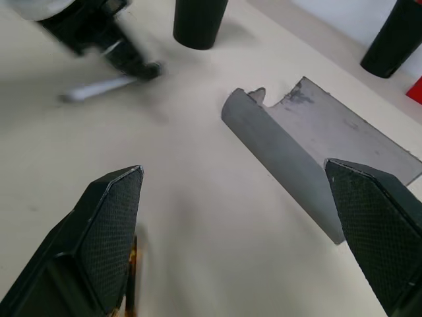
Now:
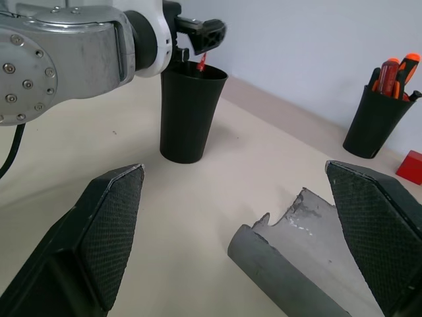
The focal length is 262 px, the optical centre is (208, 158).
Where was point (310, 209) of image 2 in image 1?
[305, 96]
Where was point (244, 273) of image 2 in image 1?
[233, 132]
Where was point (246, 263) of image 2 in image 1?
[235, 120]
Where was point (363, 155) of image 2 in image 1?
[379, 74]
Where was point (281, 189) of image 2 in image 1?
[283, 83]
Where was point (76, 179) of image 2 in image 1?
hidden
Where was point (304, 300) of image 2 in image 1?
[278, 148]
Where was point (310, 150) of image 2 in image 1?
[323, 60]
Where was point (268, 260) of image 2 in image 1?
[254, 115]
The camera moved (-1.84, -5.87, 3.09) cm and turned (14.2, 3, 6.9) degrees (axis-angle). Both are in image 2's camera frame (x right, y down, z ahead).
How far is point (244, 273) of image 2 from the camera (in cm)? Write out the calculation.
Same point in image 1: (233, 132)
Lens distortion: small
Corrected for the turn = (233, 132) rotated by (-14.2, -3, -6.9) degrees = (220, 195)
Shift in y = 195 - 273 = -78 px
Pixels from centre = 195 - 158 = 37 px
Depth = (focal length * move down - pixels from centre * move ahead) / shift = (262 * (-5.87) - 37 * 3.09) / (-78) = (-1537.94 - 114.33) / (-78) = -1652.27 / (-78) = 21.2 cm
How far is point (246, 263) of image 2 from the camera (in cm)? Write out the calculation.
Same point in image 1: (235, 120)
Lens distortion: small
Corrected for the turn = (235, 120) rotated by (-14.2, -3, -6.9) degrees = (220, 183)
Shift in y = 183 - 263 = -80 px
Pixels from centre = 183 - 158 = 25 px
Depth = (focal length * move down - pixels from centre * move ahead) / shift = (262 * (-5.87) - 25 * 3.09) / (-80) = (-1537.94 - 77.25) / (-80) = -1615.19 / (-80) = 20.2 cm
